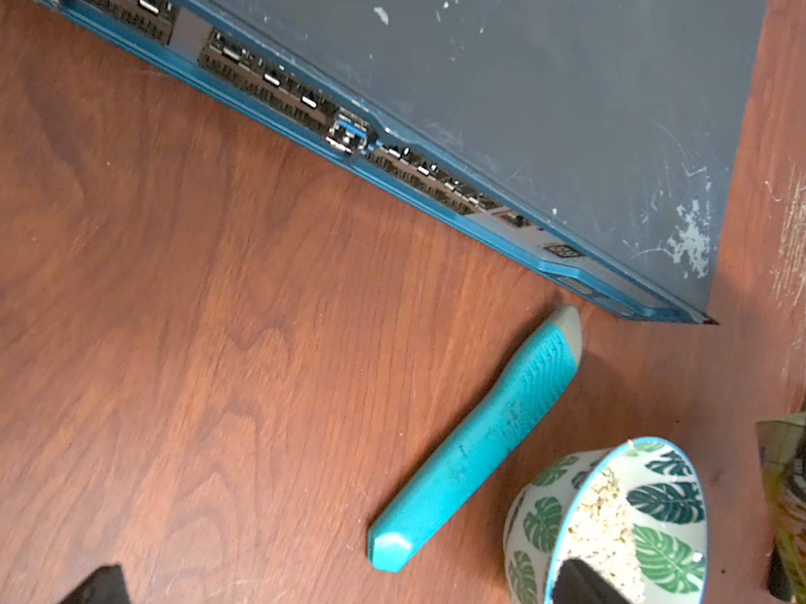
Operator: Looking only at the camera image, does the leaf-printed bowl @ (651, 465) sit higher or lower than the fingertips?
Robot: higher
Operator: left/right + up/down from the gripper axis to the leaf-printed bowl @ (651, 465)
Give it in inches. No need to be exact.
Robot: 6 in to the right / 3 in down
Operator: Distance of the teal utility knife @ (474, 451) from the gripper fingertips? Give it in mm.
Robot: about 138 mm
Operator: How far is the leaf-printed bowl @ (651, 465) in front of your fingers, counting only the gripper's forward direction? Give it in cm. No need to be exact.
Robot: about 12 cm
